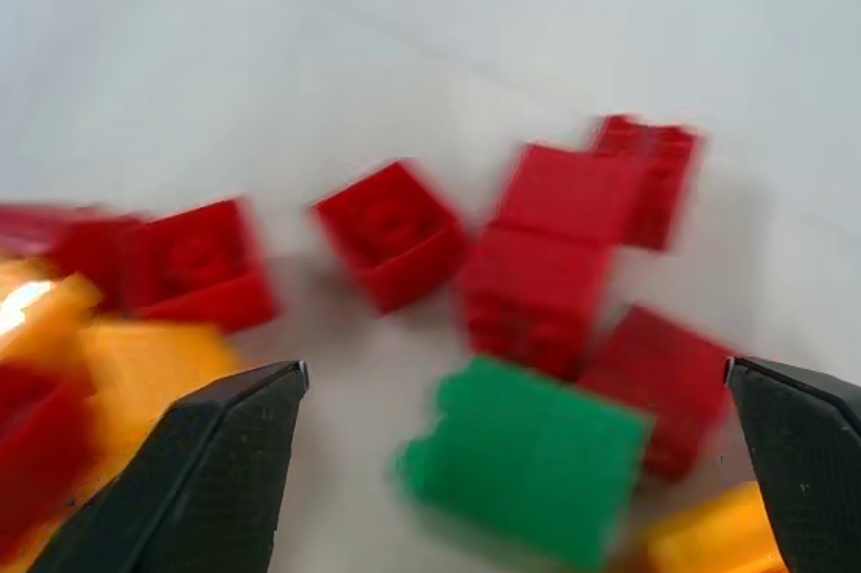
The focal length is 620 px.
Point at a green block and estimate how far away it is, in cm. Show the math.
Location: (527, 456)
Endpoints: (492, 532), (556, 381)
Apparent size = √((556 - 492)² + (532 - 381)²) = 164 px
Real size ≈ 3.1 cm
Distance from the camera = focal length · real size / apparent size = 620 · 3.1 / 164 = 11.7 cm
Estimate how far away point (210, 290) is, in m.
0.14
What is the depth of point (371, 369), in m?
0.16
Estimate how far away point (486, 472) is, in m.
0.12
